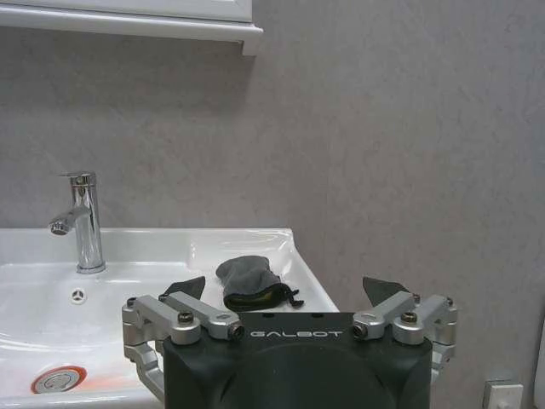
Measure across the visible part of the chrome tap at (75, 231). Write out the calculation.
Physical span ≈ 19.3 cm
Edges: (69, 173), (80, 273)
Span in the image = √((80 − 69)² + (273 − 173)²) = 101 px
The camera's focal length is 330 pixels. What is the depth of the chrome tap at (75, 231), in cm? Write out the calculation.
Depth = focal length × physical span ÷ span in the image = 330 × 19.3 ÷ 101 = 63.1 cm
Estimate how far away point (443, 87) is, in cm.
74.8
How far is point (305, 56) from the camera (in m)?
0.70
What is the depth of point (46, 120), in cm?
65.6
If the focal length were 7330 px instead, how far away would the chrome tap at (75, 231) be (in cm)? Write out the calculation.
Depth = focal length × physical span ÷ span in the image = 7330 × 19.3 ÷ 101 = 1400.7 cm
